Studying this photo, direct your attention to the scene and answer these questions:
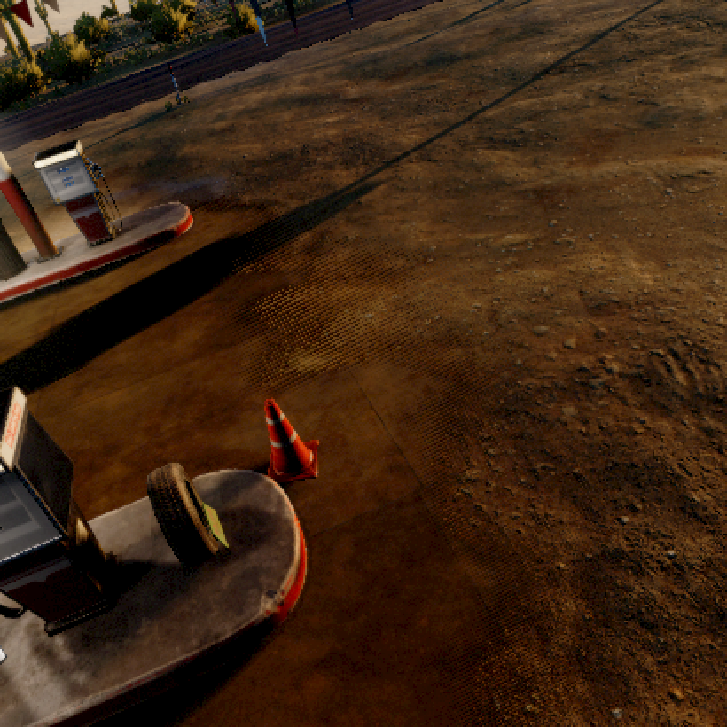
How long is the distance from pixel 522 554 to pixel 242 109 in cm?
1373

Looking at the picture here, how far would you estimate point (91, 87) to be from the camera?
2467 cm

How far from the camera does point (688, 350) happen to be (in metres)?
4.80

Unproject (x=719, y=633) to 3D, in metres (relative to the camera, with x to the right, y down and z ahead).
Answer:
(1.88, 1.44, 3.15)

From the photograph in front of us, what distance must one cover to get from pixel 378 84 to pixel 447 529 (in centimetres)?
1244

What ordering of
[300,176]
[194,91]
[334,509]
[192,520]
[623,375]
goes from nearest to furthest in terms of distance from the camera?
[192,520]
[334,509]
[623,375]
[300,176]
[194,91]

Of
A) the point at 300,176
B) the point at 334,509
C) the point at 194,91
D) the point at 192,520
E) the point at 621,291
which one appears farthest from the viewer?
the point at 194,91

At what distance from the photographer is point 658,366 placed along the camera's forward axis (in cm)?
473

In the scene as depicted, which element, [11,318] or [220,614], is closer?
[220,614]

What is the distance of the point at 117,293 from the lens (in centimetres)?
805

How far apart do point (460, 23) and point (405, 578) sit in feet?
55.0

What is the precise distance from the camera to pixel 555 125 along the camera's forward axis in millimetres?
9287

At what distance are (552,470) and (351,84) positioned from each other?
41.4 ft

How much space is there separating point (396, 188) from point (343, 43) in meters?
11.9

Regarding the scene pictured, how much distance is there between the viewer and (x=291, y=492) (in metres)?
4.46

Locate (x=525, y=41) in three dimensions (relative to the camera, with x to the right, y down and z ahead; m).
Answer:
(3.71, -7.46, 13.35)

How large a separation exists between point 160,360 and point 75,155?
4238 mm

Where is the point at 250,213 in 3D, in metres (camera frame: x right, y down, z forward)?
(-1.91, -2.52, 9.42)

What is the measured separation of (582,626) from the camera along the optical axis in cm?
332

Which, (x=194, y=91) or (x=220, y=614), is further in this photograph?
(x=194, y=91)

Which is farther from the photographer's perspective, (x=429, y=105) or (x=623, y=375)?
(x=429, y=105)

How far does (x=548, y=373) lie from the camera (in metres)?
4.95

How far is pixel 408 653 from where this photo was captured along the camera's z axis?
334 centimetres
